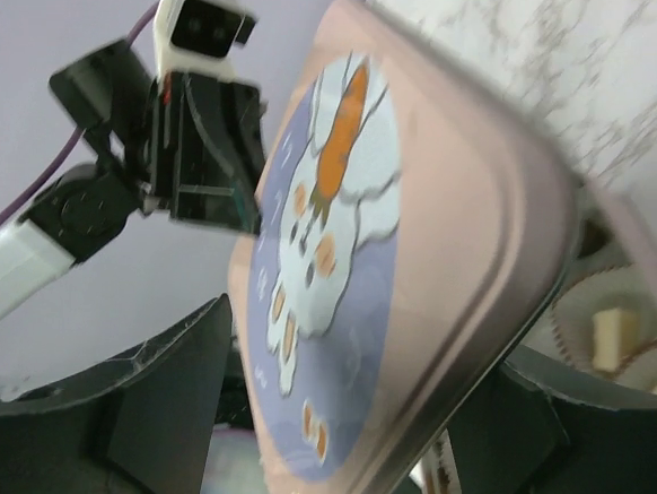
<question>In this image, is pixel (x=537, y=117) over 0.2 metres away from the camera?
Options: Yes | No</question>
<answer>Yes</answer>
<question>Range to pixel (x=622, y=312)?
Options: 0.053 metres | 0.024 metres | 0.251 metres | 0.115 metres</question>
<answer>0.251 metres</answer>
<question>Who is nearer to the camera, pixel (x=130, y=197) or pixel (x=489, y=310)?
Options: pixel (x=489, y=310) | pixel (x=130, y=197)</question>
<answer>pixel (x=489, y=310)</answer>
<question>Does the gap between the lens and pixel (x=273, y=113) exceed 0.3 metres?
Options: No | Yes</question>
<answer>Yes</answer>
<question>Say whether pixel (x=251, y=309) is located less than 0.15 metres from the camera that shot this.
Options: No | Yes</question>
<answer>No</answer>
